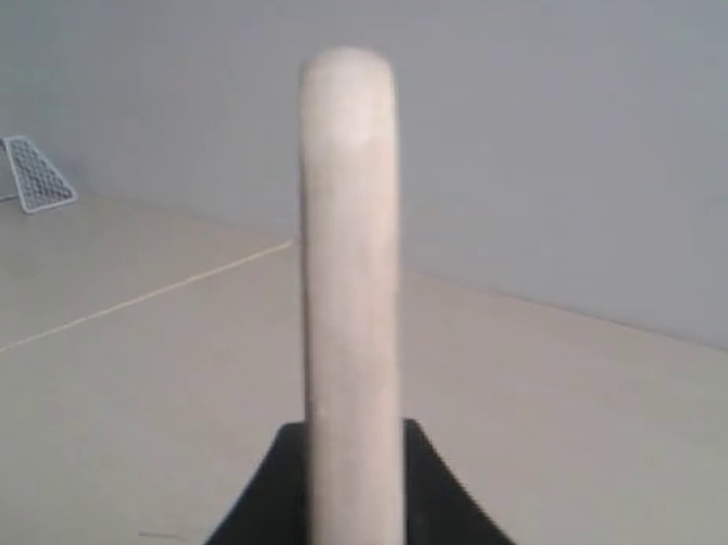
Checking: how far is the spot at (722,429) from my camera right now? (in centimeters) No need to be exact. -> 44 cm
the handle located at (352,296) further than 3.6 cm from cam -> Yes
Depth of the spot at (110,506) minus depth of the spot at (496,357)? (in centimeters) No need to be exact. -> -11 cm
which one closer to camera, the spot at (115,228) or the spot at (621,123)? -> The spot at (621,123)
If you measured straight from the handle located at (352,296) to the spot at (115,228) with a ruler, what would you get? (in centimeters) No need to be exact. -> 104 cm
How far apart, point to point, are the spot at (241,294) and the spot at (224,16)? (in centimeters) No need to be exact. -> 33 cm
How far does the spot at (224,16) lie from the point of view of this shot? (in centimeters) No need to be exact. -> 85 cm
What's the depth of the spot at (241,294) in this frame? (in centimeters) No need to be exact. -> 75 cm
